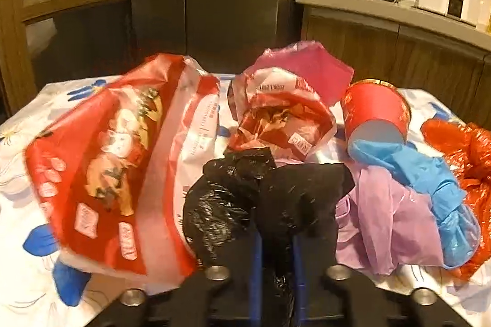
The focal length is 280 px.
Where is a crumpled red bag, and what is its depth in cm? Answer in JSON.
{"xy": [483, 163], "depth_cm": 17.9}
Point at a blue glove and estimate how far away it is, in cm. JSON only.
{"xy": [428, 182], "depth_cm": 16.2}
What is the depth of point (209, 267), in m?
0.079
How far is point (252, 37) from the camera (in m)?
0.811
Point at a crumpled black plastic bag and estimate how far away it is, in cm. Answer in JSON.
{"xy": [261, 200], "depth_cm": 10.6}
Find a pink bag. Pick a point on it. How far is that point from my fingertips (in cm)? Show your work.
Where the fingertips would meet: at (276, 224), depth ≈ 13.1 cm
Pink bag: at (302, 64), depth ≈ 25.6 cm
Ahead = object depth − fingertip depth = 25.6 − 13.1 = 12.5 cm
Right of the fingertips ≈ 2.4 cm
Down from the fingertips ≈ -11.7 cm
Total distance = √(ahead² + right² + down²) = √(12.5² + 2.4² + (-11.7)²) = 17.3 cm
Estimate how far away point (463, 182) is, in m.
0.183
